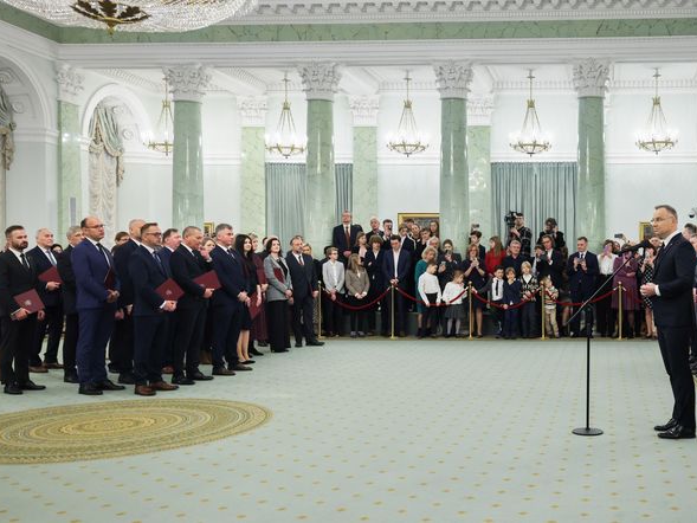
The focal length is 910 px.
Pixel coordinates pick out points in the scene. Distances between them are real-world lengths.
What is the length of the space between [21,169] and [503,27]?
1019cm

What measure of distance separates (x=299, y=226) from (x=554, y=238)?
9.63 metres

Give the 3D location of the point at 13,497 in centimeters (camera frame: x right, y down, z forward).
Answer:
(-218, 154, 595)

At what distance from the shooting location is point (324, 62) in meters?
18.4

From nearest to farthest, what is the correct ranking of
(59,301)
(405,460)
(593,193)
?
(405,460) < (59,301) < (593,193)

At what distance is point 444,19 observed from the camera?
59.5 feet

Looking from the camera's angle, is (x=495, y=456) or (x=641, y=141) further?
(x=641, y=141)

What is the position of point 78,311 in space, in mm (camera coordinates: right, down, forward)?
(-3009, 561, 10186)

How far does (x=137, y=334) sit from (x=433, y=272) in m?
7.54

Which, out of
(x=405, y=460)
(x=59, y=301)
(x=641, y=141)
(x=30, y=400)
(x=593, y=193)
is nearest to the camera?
(x=405, y=460)

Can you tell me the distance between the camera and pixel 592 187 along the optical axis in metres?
18.1

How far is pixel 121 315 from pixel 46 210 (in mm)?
8803

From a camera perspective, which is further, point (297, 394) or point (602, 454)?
point (297, 394)

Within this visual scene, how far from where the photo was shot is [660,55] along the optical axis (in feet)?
58.2

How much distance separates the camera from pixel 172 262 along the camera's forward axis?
10540mm

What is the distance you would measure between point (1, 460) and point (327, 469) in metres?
2.49

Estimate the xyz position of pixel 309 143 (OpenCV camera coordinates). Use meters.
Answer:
(-0.80, -2.41, 18.69)

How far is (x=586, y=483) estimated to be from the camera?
621 centimetres

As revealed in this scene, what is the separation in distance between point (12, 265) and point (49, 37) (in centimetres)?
987

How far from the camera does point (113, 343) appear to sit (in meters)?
11.6

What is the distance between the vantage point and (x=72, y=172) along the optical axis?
19.5 meters

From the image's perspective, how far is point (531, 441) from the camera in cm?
753

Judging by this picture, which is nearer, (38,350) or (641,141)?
(38,350)
